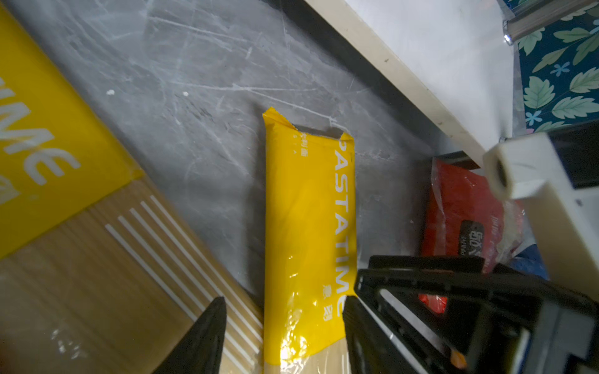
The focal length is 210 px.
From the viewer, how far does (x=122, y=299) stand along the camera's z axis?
99 mm

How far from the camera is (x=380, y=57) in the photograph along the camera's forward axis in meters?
0.147

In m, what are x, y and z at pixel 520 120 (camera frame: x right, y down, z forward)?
(0.516, -0.143, 0.461)

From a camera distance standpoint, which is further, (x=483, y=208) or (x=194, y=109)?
(x=483, y=208)

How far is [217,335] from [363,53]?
0.175 meters

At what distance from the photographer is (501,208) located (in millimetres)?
237

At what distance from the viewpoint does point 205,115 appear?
0.473ft

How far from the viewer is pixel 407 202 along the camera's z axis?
0.243 meters

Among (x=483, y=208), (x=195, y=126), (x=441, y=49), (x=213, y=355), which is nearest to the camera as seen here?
(x=213, y=355)

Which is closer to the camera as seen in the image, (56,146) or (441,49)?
(56,146)

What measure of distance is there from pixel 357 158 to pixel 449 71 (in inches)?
4.00

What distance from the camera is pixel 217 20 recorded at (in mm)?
154

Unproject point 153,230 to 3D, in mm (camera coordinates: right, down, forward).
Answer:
(-71, 20, 111)

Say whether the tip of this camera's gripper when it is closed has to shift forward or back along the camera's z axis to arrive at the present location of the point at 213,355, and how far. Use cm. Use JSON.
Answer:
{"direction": "back", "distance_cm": 2.8}

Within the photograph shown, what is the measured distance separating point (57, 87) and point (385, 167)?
0.254 m

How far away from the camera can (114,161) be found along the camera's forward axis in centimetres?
10.7

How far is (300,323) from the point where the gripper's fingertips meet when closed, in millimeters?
48

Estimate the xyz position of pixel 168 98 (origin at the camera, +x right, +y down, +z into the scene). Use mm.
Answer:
(-76, -55, 134)

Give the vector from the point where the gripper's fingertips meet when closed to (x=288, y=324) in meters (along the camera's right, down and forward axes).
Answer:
(0.001, 0.027, 0.034)

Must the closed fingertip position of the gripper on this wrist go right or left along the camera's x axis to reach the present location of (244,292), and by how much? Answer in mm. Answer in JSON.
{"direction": "left", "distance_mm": 27}

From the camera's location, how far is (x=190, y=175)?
0.137 m

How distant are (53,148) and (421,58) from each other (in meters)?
0.233

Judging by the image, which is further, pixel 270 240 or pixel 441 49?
pixel 441 49

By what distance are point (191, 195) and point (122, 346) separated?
0.077 m

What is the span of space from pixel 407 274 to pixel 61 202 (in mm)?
178

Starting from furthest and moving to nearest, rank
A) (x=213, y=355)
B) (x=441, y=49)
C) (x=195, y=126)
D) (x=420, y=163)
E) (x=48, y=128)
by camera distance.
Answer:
(x=420, y=163) > (x=441, y=49) > (x=195, y=126) > (x=48, y=128) > (x=213, y=355)

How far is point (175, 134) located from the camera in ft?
0.441
